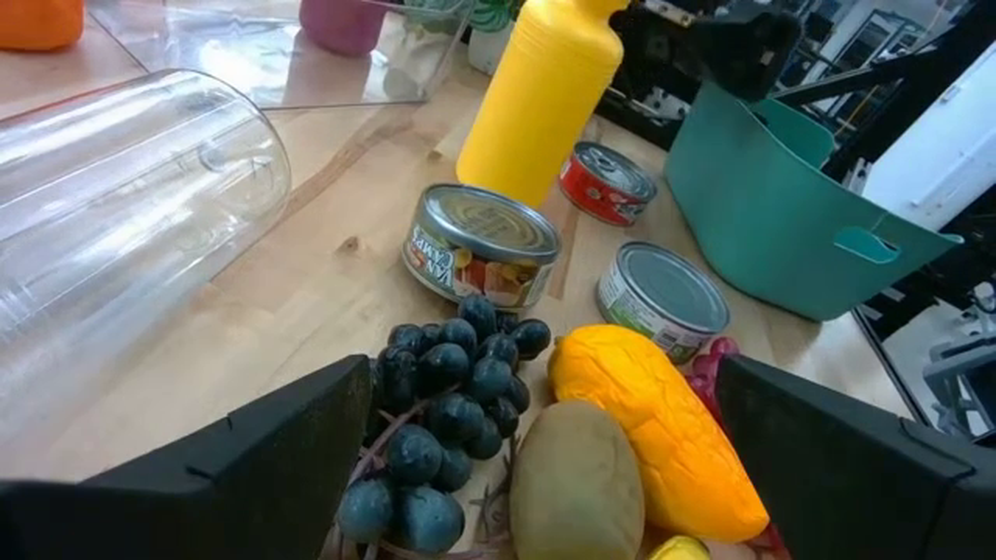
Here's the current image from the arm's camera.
left or right to line up w/ the orange-yellow fruit at 613,372? -> right
